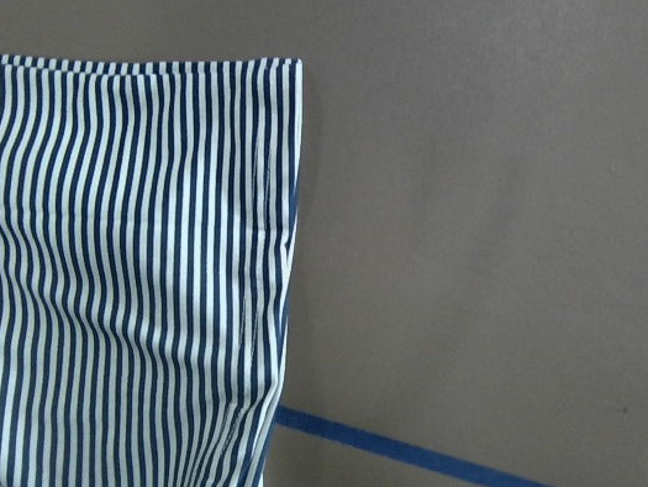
Prompt: Along the viewing direction, how far away is the spot at (335, 278)? (in cm) Number only.
Response: 28.1

Prompt: Along the viewing direction, how far away is the spot at (83, 375)? (in cm) Number only.
Response: 28.1

Prompt: Along the viewing direction, how far away is the spot at (300, 410)? (in cm) Number only.
Response: 28.1

Prompt: Along the viewing direction, how far away is the spot at (588, 83)? (in cm) Number only.
Response: 27.8

Prompt: Along the viewing direction, how far away is the spot at (551, 200)? (in cm) Number only.
Response: 27.9

Prompt: Along the viewing direction, how far away is the spot at (559, 293)? (in cm) Number only.
Response: 28.0

Prompt: What's the depth of the spot at (198, 391) in this frame? (in cm) Number only.
Response: 27.5

